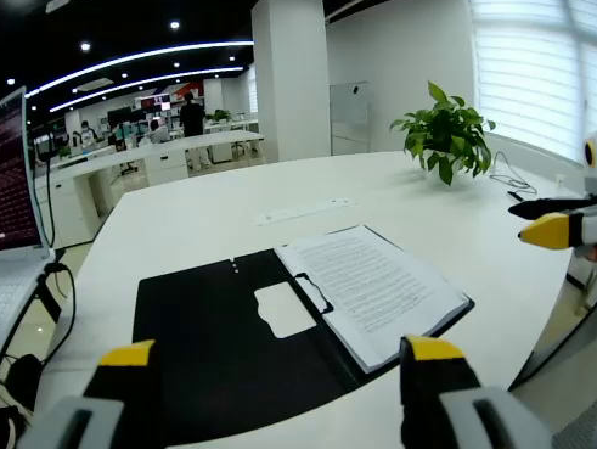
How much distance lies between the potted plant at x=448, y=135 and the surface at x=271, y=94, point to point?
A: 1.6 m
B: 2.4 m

B

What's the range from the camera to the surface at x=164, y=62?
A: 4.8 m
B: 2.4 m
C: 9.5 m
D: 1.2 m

A

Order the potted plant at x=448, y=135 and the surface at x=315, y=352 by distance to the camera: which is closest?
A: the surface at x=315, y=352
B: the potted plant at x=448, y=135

A

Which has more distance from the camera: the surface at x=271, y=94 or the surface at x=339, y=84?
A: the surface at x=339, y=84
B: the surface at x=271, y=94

A

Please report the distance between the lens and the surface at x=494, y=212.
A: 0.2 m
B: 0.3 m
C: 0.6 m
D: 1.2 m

C

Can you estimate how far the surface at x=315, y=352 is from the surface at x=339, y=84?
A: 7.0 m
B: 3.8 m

B

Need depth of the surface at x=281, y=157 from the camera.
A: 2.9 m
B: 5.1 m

A

